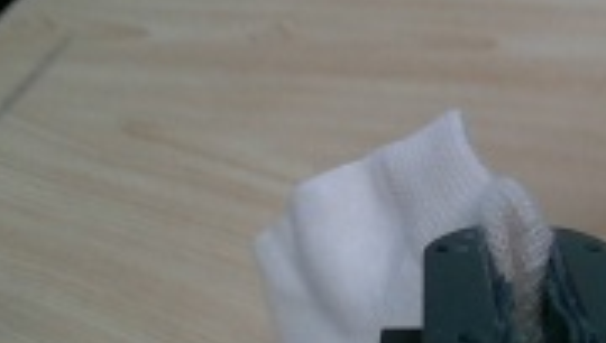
The depth at the spot at pixel 146,280 is 25.1 centimeters.
The depth of the pale sock @ 368,267 is 13.7 centimeters.
Comparing the spot at pixel 207,290 with the spot at pixel 233,109, the nearer to the camera is the spot at pixel 207,290.
Seen from the camera, of the spot at pixel 590,196 and the spot at pixel 432,65 the further one is the spot at pixel 432,65.
